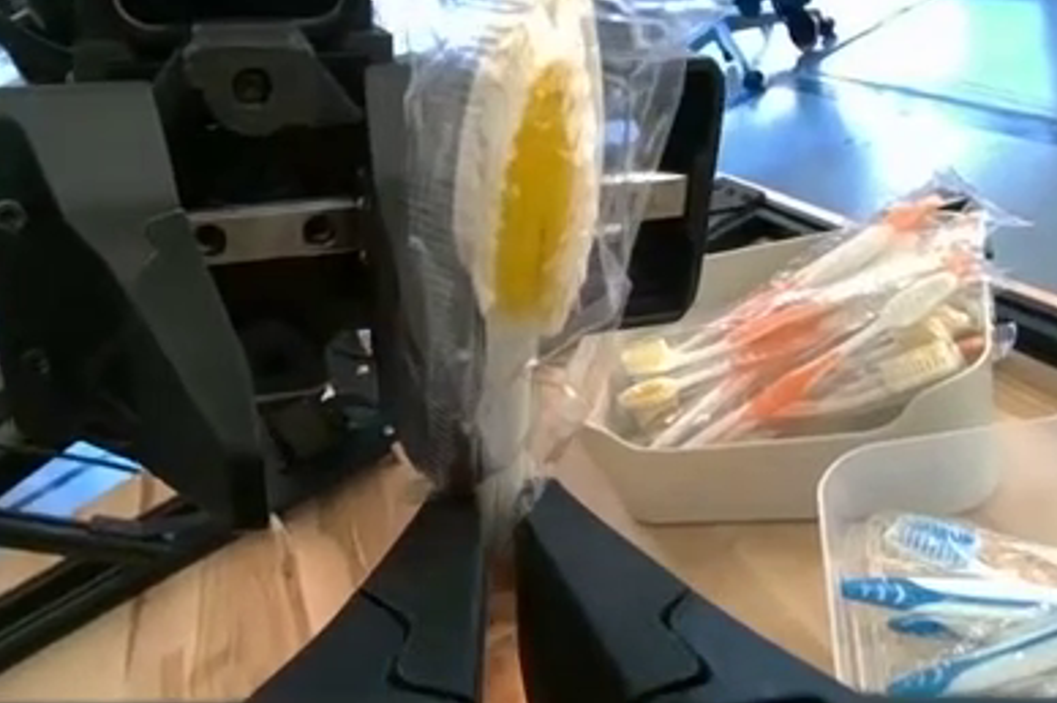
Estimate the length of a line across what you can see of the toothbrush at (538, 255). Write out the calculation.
True size ~ 1.3 cm
Edge pixels: (458, 252), (586, 258)
Apparent size = sqrt((586 - 458)**2 + (258 - 252)**2) = 128 px
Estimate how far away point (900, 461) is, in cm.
34.6
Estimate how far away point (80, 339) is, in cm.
14.1
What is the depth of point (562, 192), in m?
0.08
